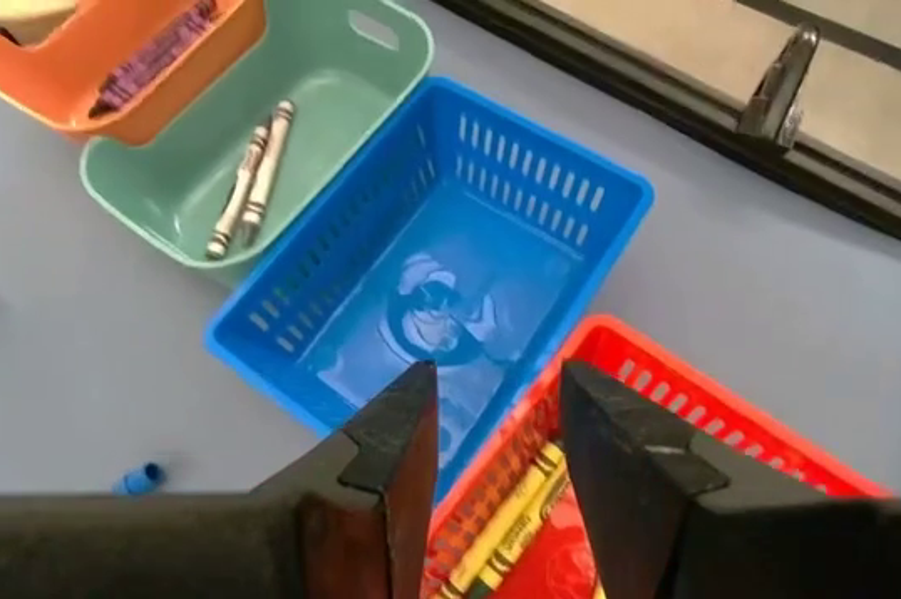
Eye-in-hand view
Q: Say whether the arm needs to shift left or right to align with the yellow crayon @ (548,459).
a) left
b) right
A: b
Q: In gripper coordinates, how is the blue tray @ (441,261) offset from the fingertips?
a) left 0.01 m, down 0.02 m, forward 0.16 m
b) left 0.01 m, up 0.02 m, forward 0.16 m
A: a
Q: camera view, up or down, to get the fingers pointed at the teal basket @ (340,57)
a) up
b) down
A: a
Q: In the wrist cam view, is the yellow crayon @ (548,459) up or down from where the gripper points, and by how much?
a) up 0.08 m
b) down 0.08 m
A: b
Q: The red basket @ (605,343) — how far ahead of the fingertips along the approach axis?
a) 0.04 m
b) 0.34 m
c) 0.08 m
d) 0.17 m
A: c
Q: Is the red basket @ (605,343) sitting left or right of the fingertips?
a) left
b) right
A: b
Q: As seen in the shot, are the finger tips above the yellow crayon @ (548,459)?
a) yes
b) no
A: a
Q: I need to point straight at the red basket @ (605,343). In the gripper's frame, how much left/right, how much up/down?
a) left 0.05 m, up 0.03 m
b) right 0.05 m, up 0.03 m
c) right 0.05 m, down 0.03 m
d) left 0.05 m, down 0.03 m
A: c
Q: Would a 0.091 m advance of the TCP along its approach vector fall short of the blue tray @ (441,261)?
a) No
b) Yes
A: b
